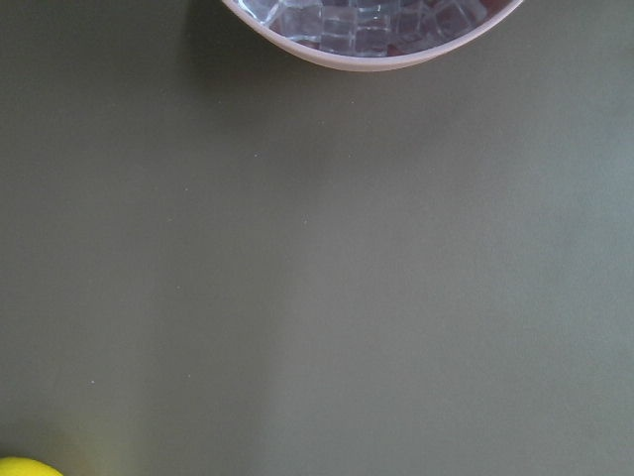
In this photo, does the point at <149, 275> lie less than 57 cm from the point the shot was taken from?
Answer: Yes.
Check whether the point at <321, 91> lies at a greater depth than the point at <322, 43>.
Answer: Yes.
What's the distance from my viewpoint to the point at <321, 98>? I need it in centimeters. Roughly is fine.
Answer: 32
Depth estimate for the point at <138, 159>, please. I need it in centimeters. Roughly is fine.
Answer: 32
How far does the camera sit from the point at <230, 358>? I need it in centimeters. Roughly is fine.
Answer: 33
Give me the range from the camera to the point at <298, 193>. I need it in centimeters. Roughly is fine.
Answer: 32
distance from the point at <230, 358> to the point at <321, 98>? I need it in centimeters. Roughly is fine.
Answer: 20
